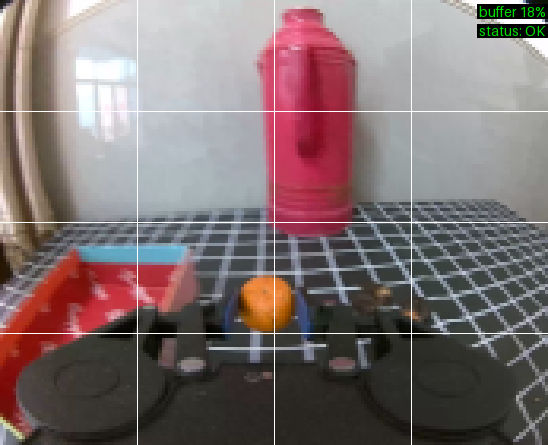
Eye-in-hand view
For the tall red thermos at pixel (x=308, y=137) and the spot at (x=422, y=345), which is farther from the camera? The tall red thermos at pixel (x=308, y=137).
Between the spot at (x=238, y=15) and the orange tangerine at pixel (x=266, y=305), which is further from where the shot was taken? The spot at (x=238, y=15).
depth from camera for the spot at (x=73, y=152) 17.6 inches.
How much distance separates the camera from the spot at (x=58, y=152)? 17.4 inches.
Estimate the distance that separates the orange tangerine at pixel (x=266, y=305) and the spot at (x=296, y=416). 3.2 inches.
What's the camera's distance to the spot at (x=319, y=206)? 14.3 inches.
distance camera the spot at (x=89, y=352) 2.2 inches.
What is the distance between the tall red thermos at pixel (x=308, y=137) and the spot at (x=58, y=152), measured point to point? 23.2 inches.
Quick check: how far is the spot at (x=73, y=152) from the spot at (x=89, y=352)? 23.9 inches.
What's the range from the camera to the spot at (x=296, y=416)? 1.7 inches.
